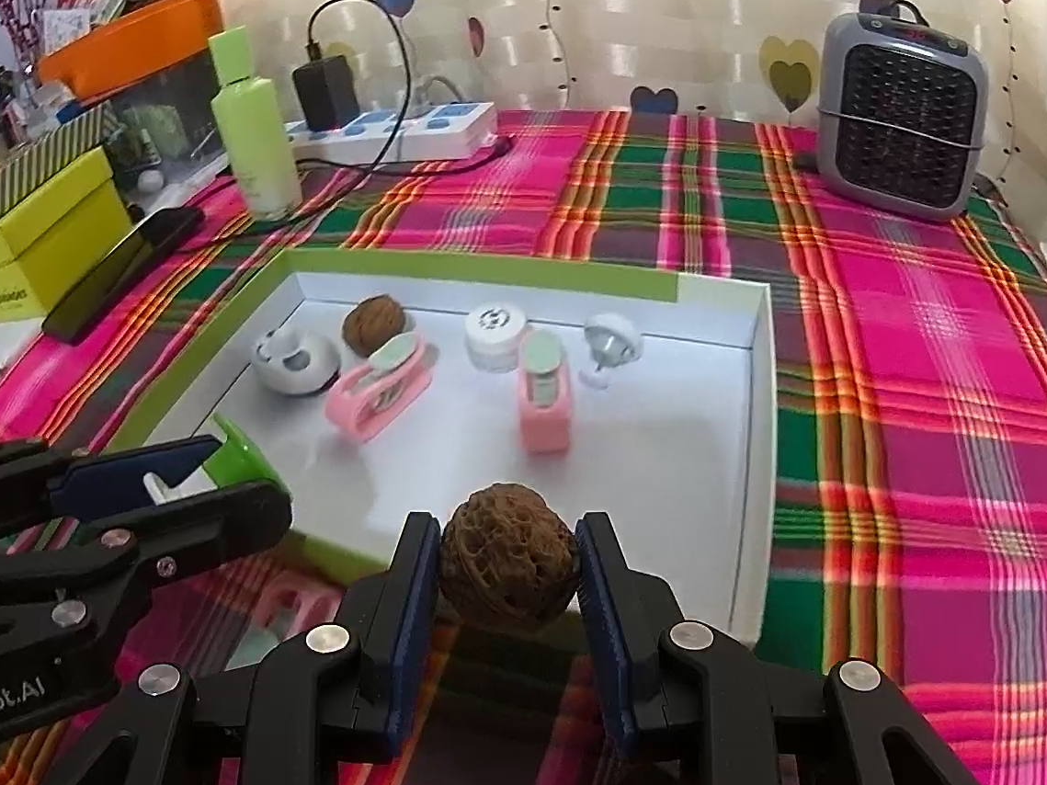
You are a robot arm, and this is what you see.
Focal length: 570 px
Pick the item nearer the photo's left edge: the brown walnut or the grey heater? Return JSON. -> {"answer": "the brown walnut"}
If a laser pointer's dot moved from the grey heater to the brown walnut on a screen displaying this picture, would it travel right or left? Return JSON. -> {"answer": "left"}
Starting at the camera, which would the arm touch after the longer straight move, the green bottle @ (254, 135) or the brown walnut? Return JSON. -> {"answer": "the green bottle"}
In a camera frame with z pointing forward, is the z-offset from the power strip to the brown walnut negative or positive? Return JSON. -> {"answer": "negative"}
